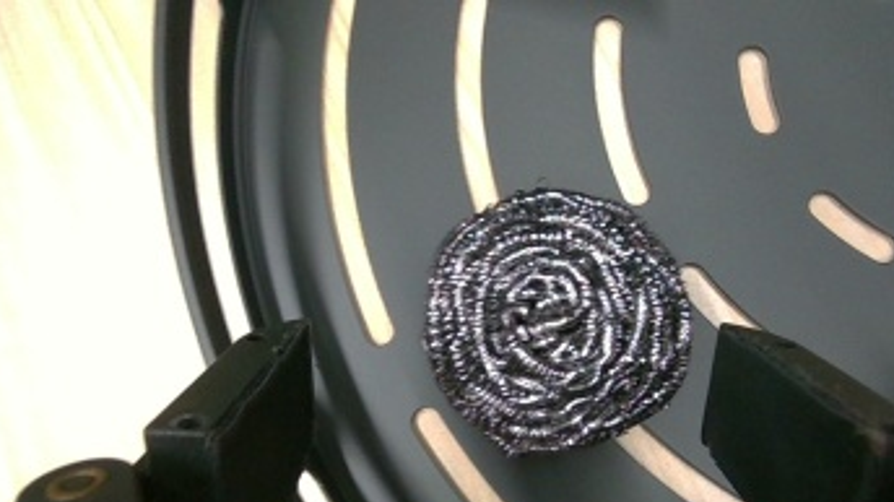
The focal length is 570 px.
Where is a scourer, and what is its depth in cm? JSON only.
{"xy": [557, 321], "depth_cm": 11.7}
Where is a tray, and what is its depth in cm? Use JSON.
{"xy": [892, 118], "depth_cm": 15.5}
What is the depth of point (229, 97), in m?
0.172
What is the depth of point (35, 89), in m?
0.183
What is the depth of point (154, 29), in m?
0.179
